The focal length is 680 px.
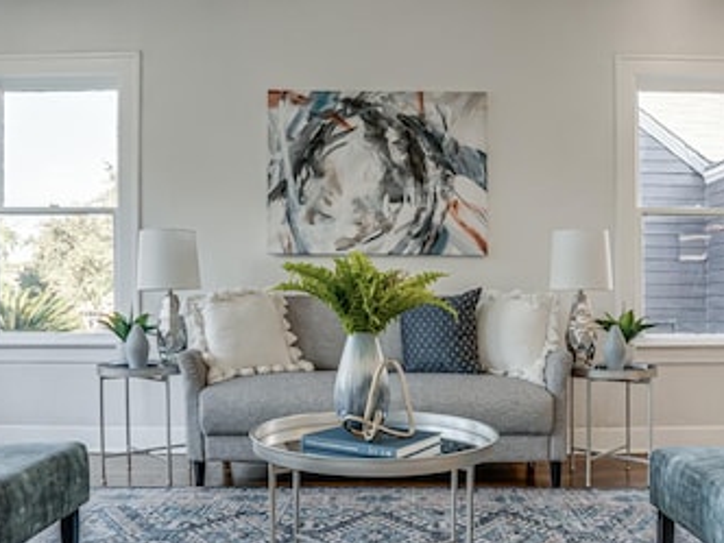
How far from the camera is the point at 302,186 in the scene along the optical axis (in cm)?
397

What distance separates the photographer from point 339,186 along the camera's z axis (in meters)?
3.96

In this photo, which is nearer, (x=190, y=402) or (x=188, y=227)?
(x=190, y=402)

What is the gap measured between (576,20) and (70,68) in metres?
2.99

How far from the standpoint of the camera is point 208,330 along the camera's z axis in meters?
3.53

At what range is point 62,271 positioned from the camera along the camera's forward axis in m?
4.13

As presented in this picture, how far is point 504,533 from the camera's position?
8.21ft

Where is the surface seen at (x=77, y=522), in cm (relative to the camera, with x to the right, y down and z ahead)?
(-95, 84, 228)

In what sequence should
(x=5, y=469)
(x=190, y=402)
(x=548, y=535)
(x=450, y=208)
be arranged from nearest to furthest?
1. (x=5, y=469)
2. (x=548, y=535)
3. (x=190, y=402)
4. (x=450, y=208)

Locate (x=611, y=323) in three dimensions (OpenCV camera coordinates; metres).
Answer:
(1.29, 0.27, 3.45)

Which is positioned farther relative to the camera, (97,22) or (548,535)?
(97,22)

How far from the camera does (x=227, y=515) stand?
2.75 metres

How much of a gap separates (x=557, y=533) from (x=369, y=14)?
2.99 meters

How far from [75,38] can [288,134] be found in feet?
4.56

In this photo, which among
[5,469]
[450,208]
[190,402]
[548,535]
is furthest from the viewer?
[450,208]

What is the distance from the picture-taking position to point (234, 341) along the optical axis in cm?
349

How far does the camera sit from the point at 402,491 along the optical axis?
9.93 feet

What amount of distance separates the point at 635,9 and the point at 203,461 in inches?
137

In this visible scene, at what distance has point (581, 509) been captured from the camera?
2.78m

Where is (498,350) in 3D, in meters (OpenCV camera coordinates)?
(0.72, 0.41, 3.51)

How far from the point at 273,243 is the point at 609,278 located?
1871mm

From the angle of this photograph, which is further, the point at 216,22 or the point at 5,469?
the point at 216,22

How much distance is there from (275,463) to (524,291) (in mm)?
2348
